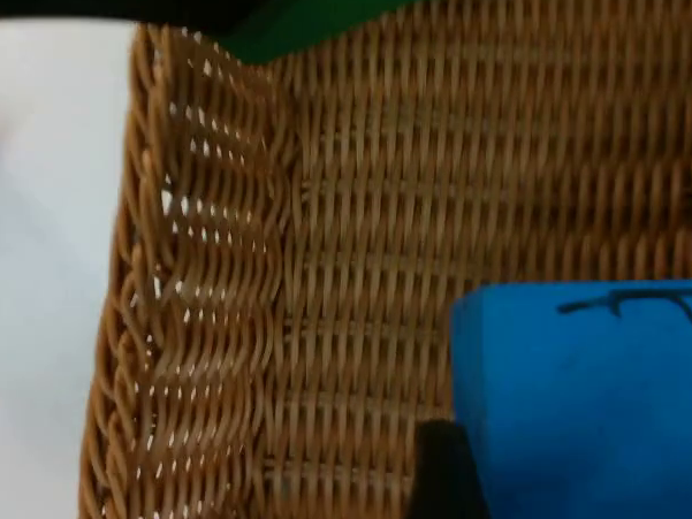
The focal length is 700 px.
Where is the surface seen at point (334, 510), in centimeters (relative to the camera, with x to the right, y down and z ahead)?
(-0.4, 8.3, 23.1)

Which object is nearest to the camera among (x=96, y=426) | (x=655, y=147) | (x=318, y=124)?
(x=96, y=426)

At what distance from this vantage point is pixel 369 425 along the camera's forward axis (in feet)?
0.768

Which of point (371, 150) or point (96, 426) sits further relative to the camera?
point (371, 150)

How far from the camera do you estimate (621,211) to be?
0.227m

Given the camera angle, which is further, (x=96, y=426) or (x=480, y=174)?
(x=480, y=174)

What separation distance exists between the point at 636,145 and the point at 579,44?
0.039 meters

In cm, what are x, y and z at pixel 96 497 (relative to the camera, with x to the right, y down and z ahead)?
(-6.8, 6.5, 19.1)

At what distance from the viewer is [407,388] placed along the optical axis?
0.766 ft

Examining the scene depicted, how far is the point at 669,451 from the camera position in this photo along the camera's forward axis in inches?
4.63

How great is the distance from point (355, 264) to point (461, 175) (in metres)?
0.047

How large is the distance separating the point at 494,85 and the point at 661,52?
0.054 metres

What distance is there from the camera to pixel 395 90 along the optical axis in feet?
0.813

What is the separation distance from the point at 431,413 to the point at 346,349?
0.116 feet

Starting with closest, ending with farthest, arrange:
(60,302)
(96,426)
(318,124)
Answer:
(96,426) → (318,124) → (60,302)

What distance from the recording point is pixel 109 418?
19.2 centimetres

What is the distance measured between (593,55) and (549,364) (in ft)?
0.494

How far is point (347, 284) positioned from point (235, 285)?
38 millimetres

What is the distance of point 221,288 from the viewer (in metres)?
0.222

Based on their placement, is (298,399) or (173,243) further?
(298,399)

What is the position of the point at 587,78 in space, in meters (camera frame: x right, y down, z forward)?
(0.080, -0.060, 0.237)

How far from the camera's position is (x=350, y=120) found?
250 millimetres

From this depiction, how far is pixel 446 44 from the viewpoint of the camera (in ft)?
0.814
